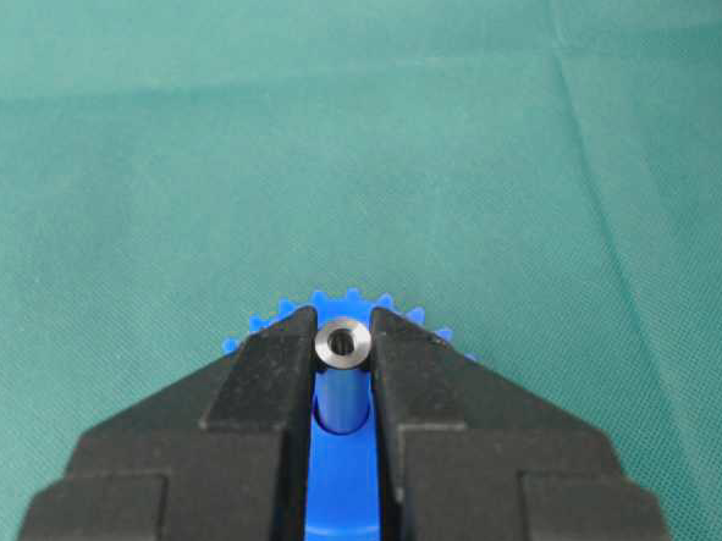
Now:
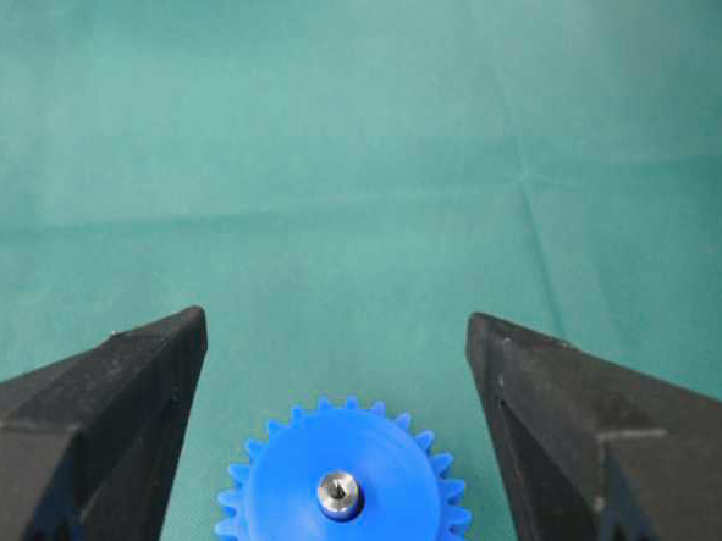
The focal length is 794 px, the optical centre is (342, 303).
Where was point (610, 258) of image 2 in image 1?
[659, 135]
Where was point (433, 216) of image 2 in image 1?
[449, 87]
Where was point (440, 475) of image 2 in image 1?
hidden
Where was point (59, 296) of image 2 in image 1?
[5, 178]
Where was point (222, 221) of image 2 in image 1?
[200, 93]
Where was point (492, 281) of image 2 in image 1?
[520, 161]
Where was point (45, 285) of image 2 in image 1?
out of view
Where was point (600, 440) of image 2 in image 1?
on the gripper
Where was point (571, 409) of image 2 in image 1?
on the gripper
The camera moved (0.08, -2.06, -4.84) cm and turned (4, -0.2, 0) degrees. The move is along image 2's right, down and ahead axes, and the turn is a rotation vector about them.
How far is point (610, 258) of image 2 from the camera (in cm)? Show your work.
Same point in image 1: (659, 135)
Lens distortion: small
Corrected for the turn = (659, 135) rotated by (-4, 0.2, 0) degrees = (658, 192)
Parallax in y = 192 − 258 = -66 px
Pixels from centre = 192 − 303 = -111 px
Depth = (focal length × move down − pixels from centre × move ahead) ÷ parallax = (794 × (-2.06) − (-111) × (-4.84)) ÷ (-66) = (-1635.64 − 537.24) ÷ (-66) = -2172.88 ÷ (-66) = 32.9 cm
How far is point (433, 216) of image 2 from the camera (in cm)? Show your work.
Same point in image 1: (449, 87)
Lens distortion: small
Corrected for the turn = (449, 87) rotated by (-4, 0.2, 0) degrees = (450, 145)
Parallax in y = 145 − 216 = -71 px
Pixels from centre = 145 − 303 = -158 px
Depth = (focal length × move down − pixels from centre × move ahead) ÷ parallax = (794 × (-2.06) − (-158) × (-4.84)) ÷ (-71) = (-1635.64 − 764.72) ÷ (-71) = -2400.36 ÷ (-71) = 33.8 cm
